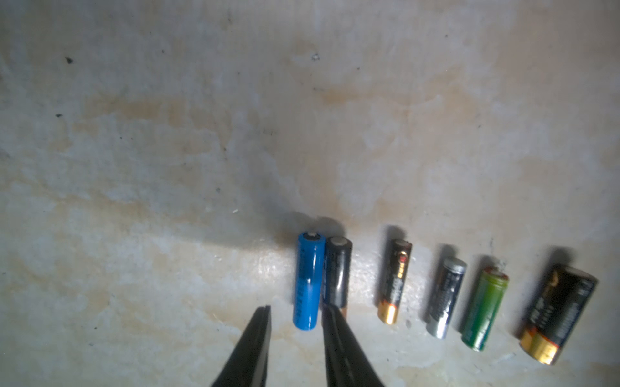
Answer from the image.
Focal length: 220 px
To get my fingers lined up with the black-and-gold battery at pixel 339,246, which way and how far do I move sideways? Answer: Probably 1.8cm right.
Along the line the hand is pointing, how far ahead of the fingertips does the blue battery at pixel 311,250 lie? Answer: 2.0cm forward.
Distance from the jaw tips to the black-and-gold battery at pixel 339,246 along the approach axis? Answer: About 2.2cm along the axis.
